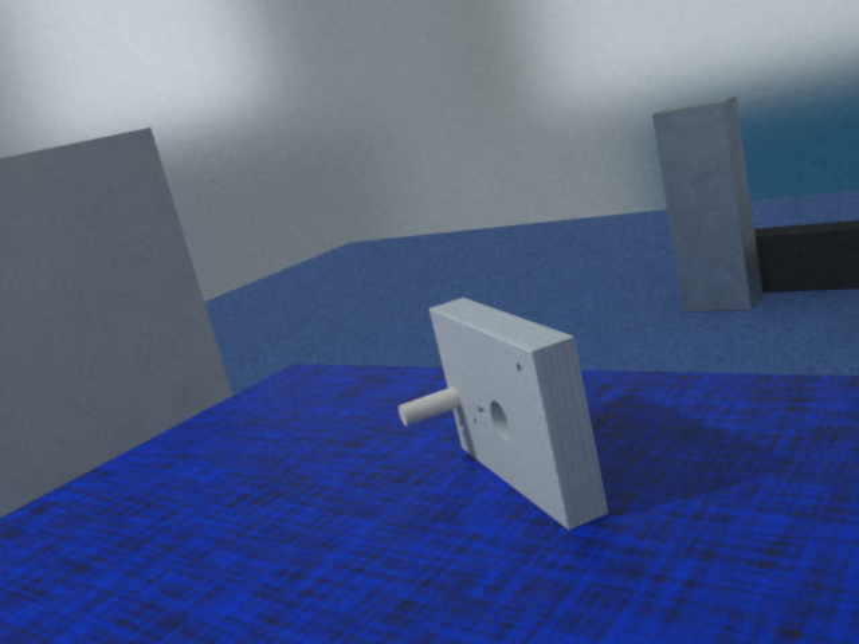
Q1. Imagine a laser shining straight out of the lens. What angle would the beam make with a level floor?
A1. 15°

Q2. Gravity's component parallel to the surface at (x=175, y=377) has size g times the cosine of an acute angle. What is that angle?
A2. 0°

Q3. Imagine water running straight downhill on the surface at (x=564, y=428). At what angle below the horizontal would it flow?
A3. 90°

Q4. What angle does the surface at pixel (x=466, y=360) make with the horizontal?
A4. 90°

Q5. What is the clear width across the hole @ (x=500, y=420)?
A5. 2.5 centimeters

